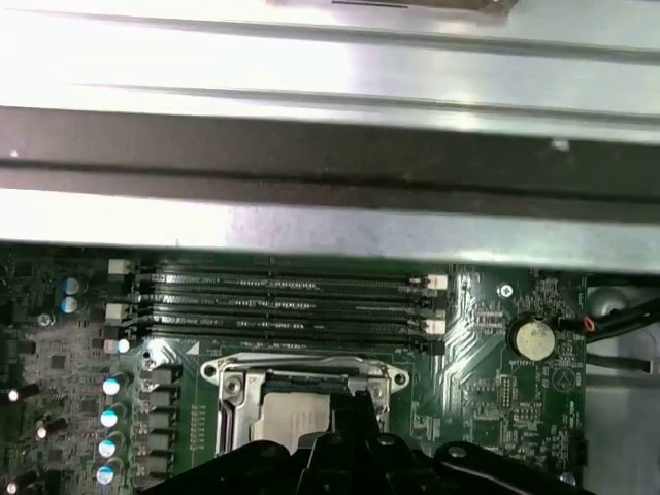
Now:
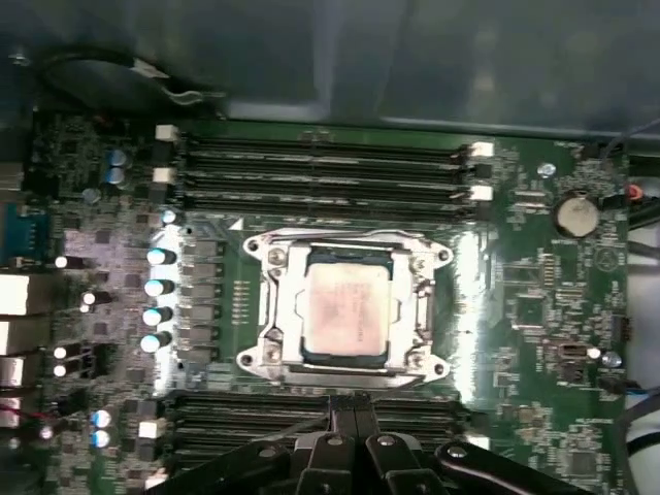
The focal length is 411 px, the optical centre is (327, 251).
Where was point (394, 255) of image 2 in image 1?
[350, 381]
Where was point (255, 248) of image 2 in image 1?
[211, 373]
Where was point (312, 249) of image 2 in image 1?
[268, 377]
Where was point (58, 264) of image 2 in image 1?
[11, 397]
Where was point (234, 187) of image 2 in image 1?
[190, 312]
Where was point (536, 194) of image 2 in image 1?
[495, 314]
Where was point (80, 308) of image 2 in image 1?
[35, 436]
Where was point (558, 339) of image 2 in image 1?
hidden
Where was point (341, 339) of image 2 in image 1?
hidden
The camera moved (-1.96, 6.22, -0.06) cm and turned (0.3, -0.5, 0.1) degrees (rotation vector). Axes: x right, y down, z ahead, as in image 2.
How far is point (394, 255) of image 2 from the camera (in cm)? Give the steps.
Match in image 1: (350, 381)
Lens distortion: small
Without the rotation = (350, 381) rotated by (-0.3, 0.5, -0.1) degrees = (354, 383)
Shift in y = 383 - 255 = 128 px
Pixels from centre = 383 - 251 = 132 px
Depth = (focal length × move down - pixels from centre × move ahead) / shift = (411 × 6.22 - 132 × (-0.06)) / 128 = (2556.42 - (-7.92)) / 128 = 2564.34 / 128 = 20.0 cm
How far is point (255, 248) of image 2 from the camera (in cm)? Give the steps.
Match in image 1: (211, 373)
Lens distortion: small
Without the rotation = (211, 373) rotated by (-0.3, 0.5, -0.1) degrees = (215, 375)
Shift in y = 375 - 248 = 127 px
Pixels from centre = 375 - 251 = 124 px
Depth = (focal length × move down - pixels from centre × move ahead) / shift = (411 × 6.22 - 124 × (-0.06)) / 127 = (2556.42 - (-7.44)) / 127 = 2563.86 / 127 = 20.2 cm
